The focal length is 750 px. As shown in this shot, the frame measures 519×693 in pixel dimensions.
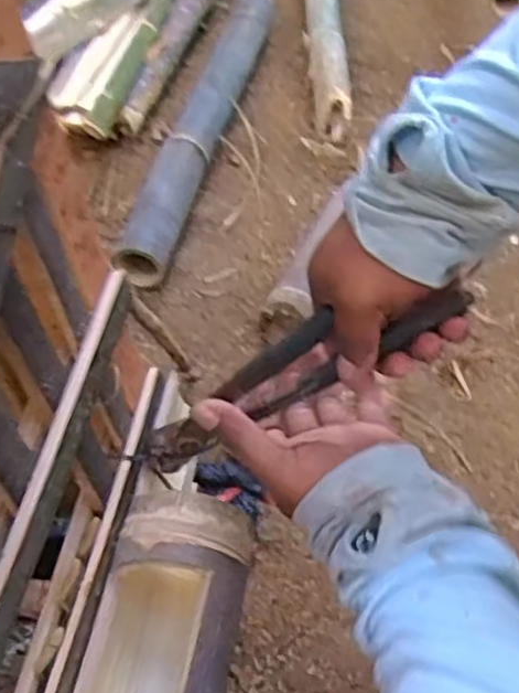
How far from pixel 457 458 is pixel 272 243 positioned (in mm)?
516

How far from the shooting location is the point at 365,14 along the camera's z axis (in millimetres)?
1870

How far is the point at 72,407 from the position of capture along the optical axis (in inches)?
15.71

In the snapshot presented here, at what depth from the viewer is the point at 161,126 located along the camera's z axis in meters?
1.542

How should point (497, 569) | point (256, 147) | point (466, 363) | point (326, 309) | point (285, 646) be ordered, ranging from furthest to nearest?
point (256, 147)
point (466, 363)
point (285, 646)
point (326, 309)
point (497, 569)

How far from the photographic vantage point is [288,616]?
32.49 inches

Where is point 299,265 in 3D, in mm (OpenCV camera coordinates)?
(61, -122, 1151)

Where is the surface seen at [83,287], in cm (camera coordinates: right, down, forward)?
(-9.9, -3.3, 43.4)

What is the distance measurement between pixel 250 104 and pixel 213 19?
438 millimetres

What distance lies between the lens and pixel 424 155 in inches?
13.25

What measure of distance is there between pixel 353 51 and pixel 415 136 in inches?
60.94

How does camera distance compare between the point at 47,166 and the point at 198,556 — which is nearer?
the point at 47,166

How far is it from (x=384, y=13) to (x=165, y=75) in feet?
1.956

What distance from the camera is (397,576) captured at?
353 mm

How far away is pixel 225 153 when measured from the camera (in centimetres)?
145.5

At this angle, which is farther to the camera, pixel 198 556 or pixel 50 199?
pixel 198 556

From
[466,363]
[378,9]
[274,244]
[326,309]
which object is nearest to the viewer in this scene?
[326,309]

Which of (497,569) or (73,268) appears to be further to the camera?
(73,268)

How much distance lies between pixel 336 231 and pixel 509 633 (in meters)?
0.209

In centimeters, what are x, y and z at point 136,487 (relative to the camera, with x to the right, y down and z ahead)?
(-7.8, 8.9, 47.5)

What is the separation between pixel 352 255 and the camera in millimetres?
371

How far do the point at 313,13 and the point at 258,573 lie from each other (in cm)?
124.8

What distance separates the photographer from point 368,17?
1861 mm
